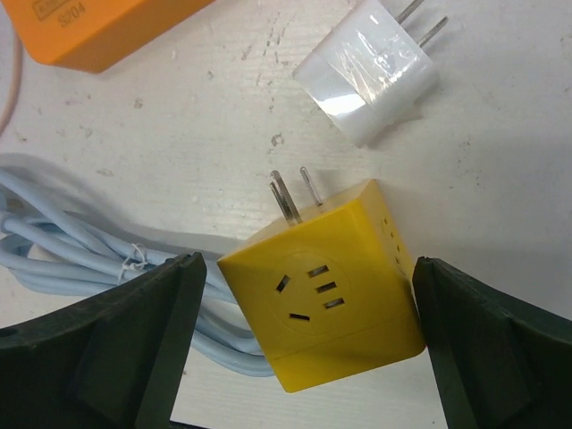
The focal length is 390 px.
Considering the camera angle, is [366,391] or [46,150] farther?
[46,150]

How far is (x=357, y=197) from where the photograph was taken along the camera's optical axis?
0.414 ft

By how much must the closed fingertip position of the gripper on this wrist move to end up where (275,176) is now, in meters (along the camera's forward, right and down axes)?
(0.042, -0.013, -0.037)

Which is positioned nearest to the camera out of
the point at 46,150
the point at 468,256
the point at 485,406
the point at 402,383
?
the point at 485,406

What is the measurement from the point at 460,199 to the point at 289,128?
0.086 meters

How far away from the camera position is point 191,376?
9.32 inches

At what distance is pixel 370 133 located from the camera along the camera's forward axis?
0.150 m

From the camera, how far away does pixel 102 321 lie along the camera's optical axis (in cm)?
8.4

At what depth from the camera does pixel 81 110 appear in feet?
0.717

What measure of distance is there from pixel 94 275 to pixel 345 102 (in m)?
0.161

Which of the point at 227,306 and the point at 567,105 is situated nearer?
the point at 567,105

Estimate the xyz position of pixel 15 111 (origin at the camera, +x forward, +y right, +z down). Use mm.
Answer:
(232, -155, -59)

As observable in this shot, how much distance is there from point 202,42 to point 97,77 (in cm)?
6.4

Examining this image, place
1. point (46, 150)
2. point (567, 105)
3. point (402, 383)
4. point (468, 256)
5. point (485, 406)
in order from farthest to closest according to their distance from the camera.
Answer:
point (46, 150), point (402, 383), point (468, 256), point (567, 105), point (485, 406)

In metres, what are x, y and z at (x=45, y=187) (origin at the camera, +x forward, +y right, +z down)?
(0.238, -0.141, -0.016)

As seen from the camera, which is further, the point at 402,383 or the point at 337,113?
the point at 402,383

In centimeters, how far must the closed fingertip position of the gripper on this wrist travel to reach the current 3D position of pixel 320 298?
2.1

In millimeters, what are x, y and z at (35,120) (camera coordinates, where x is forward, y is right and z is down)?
(229, -142, -54)

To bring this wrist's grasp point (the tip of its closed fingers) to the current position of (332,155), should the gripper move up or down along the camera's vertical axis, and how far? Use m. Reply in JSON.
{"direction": "up", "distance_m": 0.046}

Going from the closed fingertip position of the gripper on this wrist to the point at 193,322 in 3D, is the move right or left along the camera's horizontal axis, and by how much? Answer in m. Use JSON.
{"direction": "left", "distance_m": 0.041}

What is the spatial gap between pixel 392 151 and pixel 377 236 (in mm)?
61

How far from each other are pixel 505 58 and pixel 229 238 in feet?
0.501

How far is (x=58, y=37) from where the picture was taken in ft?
0.580

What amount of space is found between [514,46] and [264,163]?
0.393 feet

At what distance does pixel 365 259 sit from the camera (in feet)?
0.408

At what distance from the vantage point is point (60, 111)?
0.223 meters

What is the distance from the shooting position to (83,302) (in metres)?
0.099
